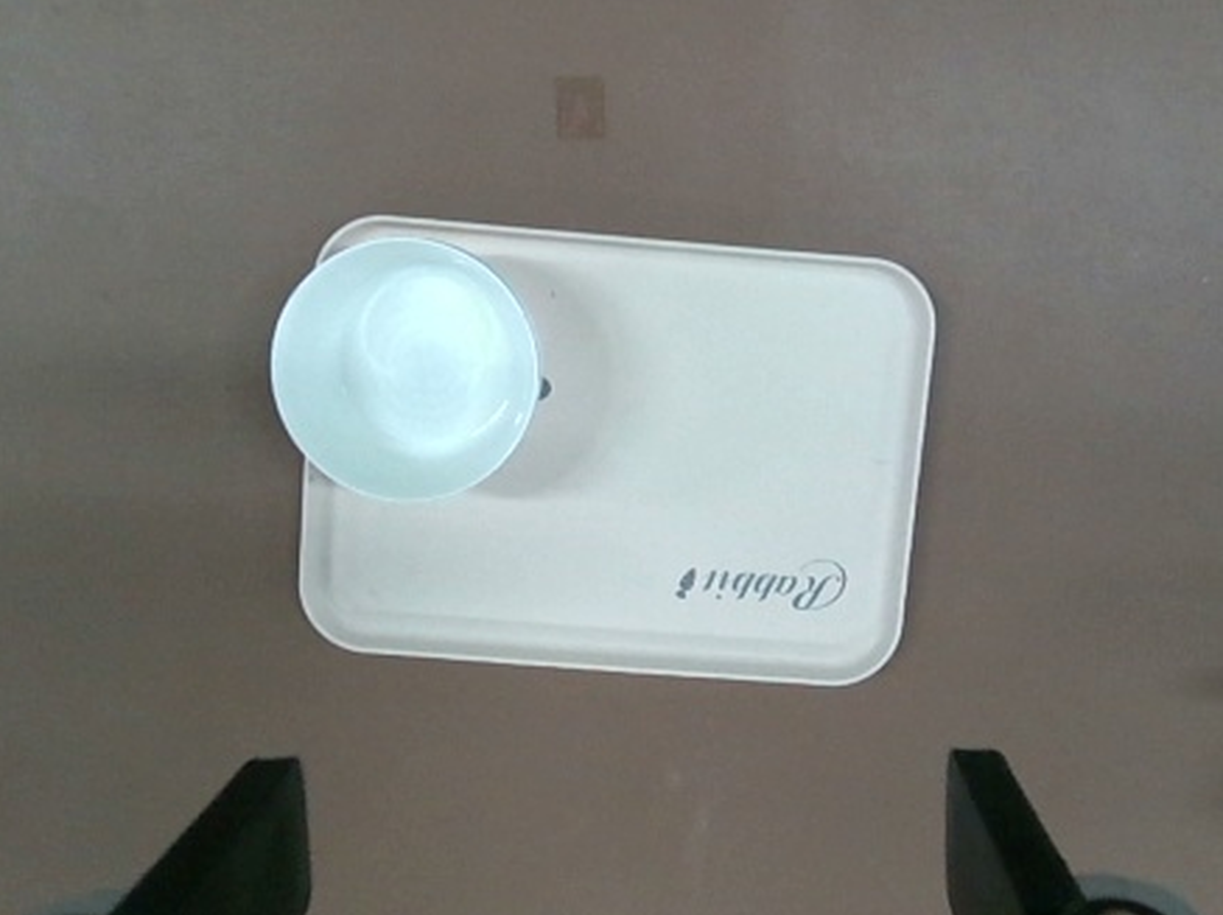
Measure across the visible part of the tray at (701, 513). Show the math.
Actual size ≈ 22.1 cm
Opposite edges: (599, 666), (631, 239)
Size in the image = √((631 − 599)² + (666 − 239)²) = 428 px
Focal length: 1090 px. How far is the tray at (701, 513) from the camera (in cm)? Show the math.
Depth = focal length × actual size / size in the image = 1090 × 22.1 / 428 = 56.3 cm
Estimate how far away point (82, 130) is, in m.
0.527
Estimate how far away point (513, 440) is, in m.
0.499
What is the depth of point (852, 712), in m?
0.575
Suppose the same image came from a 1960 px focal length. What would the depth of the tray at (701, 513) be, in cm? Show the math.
Depth = focal length × actual size / size in the image = 1960 × 22.1 / 428 = 101.2 cm
